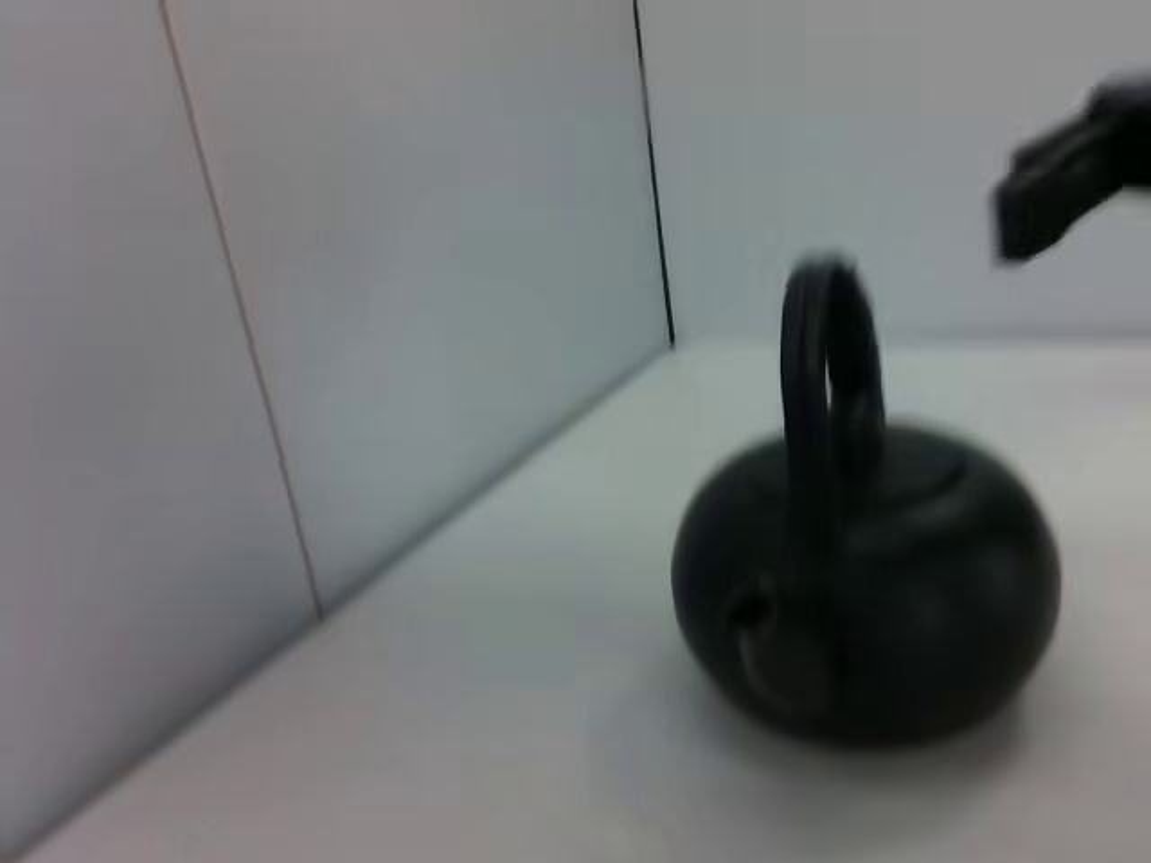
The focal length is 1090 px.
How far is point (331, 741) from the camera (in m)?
0.440
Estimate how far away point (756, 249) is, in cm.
79.8
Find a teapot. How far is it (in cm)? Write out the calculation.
Position in the image: (867, 603)
Opposite edges: (691, 648), (960, 439)
Apparent span = sqrt((960 - 691)^2 + (648 - 439)^2) = 341 px
Actual span: about 11.6 cm
Depth = focal length * actual span / apparent span = 1090 * 11.6 / 341 = 37.1 cm
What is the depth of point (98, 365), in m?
0.431
